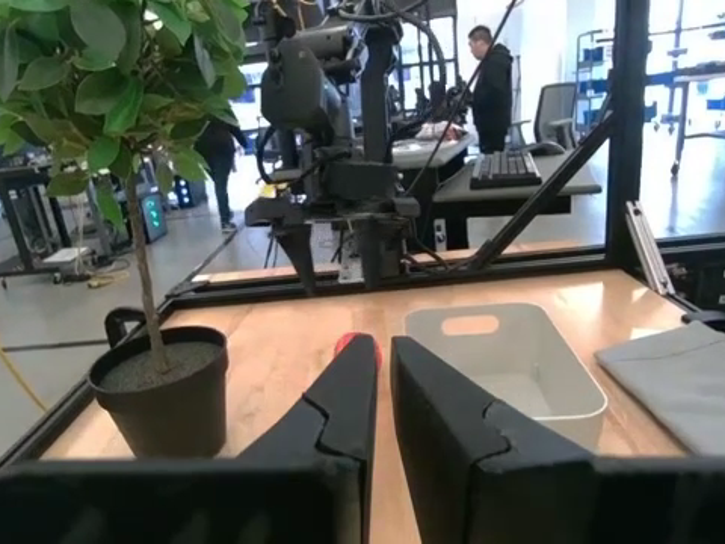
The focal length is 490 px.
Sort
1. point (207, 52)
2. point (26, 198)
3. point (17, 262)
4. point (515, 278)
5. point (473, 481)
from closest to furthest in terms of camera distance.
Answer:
point (473, 481) < point (207, 52) < point (515, 278) < point (26, 198) < point (17, 262)

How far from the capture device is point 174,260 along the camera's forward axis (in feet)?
12.16

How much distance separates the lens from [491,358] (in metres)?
0.51

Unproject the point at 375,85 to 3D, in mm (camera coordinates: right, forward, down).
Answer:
(17, 683, -259)

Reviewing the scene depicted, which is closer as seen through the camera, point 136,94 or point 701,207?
point 136,94

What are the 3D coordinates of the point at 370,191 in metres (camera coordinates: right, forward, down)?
(0.007, 0.466, -0.077)

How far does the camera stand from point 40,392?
2.21 metres

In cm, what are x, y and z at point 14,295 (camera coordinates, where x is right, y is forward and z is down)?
(-268.1, 361.1, 18.0)

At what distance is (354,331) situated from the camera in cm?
65.7

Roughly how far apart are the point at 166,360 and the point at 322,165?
9.16 inches

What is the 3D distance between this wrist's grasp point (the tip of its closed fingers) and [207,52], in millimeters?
300

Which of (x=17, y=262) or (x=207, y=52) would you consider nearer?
(x=207, y=52)

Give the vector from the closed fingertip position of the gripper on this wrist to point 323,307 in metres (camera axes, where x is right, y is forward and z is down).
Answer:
(-0.065, 0.639, 0.034)

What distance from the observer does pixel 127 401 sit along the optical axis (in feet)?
1.23

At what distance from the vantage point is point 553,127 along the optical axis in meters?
4.59

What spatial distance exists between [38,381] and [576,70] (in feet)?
15.98

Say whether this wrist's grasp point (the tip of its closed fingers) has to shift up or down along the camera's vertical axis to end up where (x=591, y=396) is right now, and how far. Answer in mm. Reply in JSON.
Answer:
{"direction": "down", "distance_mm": 70}

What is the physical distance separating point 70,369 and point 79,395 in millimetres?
2220

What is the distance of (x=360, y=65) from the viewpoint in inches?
19.23

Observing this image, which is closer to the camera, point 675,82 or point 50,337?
point 50,337

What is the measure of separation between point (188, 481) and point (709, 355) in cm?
57.7

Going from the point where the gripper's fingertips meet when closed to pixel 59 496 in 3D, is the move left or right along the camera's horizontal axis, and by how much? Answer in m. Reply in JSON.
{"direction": "left", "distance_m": 0.027}

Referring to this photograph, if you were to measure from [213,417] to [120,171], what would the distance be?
225 millimetres

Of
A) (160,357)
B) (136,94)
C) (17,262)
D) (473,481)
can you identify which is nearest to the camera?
(473,481)

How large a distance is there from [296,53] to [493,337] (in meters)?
0.33

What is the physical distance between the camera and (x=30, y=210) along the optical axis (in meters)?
3.79

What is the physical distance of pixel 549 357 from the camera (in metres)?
0.46
